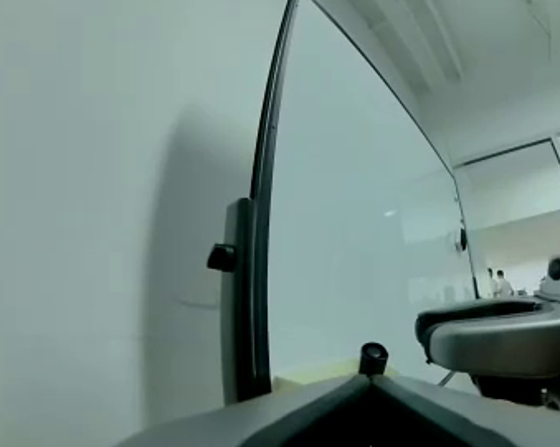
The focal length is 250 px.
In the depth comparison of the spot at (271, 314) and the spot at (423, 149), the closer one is the spot at (271, 314).
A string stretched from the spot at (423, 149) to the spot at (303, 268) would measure 745 millimetres.
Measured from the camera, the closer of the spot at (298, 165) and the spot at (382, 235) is the spot at (298, 165).
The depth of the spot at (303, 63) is 392 millimetres.
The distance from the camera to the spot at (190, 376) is 424 millimetres.
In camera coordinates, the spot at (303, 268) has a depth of 283 millimetres.
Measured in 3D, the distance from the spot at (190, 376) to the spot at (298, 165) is 407 millimetres.
